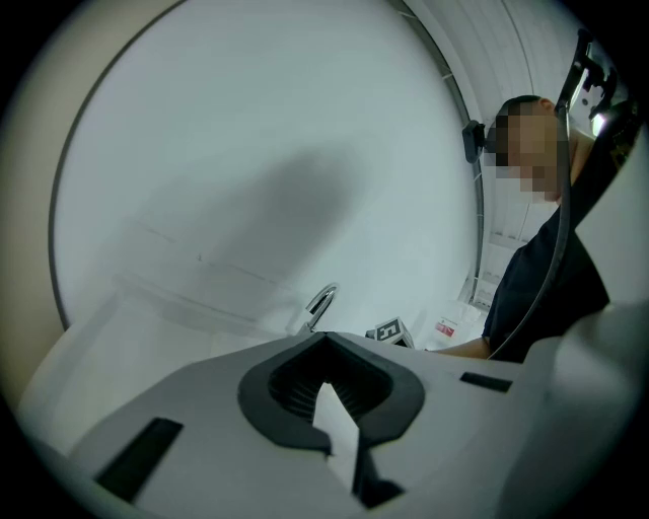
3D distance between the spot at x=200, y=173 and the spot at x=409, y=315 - 47 inches.
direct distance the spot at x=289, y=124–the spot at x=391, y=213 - 19 inches.
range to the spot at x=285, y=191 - 14 inches.
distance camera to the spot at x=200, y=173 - 10 inches.
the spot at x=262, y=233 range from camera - 14 inches.
